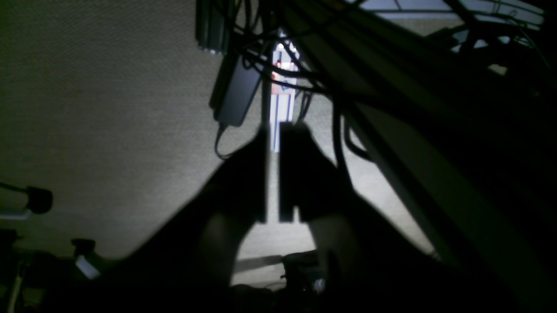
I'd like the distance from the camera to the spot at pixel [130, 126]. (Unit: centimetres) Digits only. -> 62.4
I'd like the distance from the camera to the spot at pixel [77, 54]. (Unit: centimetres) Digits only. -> 49.1
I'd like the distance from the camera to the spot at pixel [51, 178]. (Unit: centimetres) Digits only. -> 68.3
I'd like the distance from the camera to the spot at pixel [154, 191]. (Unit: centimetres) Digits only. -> 79.7
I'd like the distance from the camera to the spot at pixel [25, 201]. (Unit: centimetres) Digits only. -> 71.7
